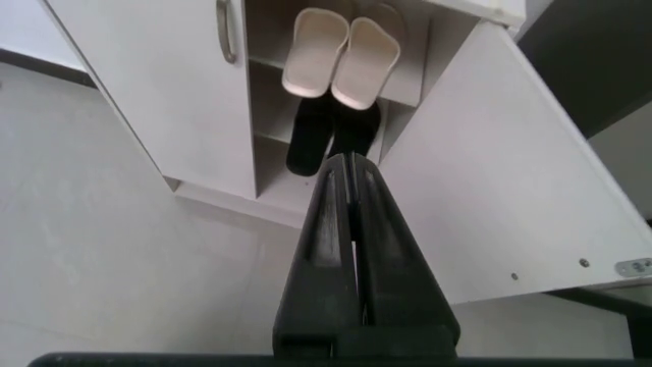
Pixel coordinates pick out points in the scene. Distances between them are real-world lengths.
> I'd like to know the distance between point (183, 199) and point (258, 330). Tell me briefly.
Point (258, 330) lies at a distance from point (183, 199) of about 40.2cm.
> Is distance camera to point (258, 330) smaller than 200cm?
yep
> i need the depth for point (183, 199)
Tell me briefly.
The picture puts point (183, 199) at a depth of 91.7cm.
